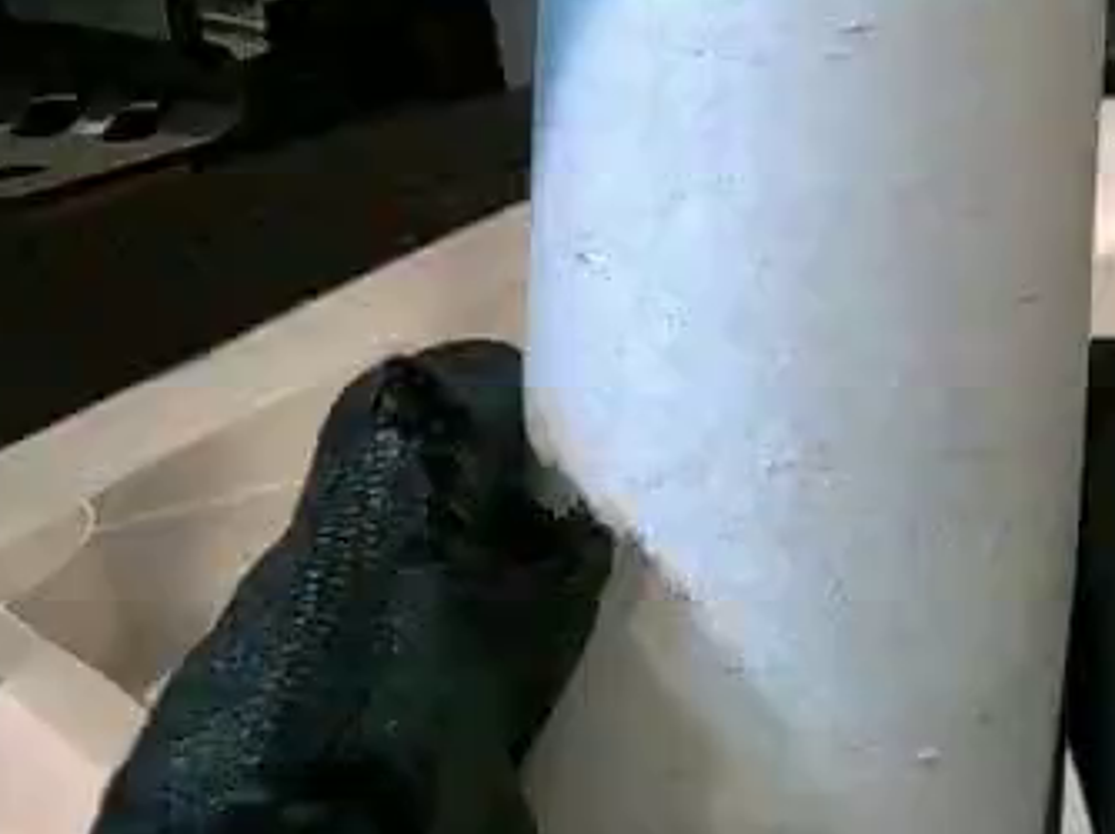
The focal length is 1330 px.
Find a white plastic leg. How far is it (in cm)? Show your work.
Location: (826, 245)
Edge pixels: (531, 265), (1091, 292)
Apparent size = √((1091 − 531)² + (292 − 265)²) = 561 px
Physical size ≈ 3.9 cm
Distance from the camera = focal length × physical size ÷ apparent size = 1330 × 3.9 ÷ 561 = 9.2 cm
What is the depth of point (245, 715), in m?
0.07
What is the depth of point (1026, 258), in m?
0.09
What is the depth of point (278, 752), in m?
0.07
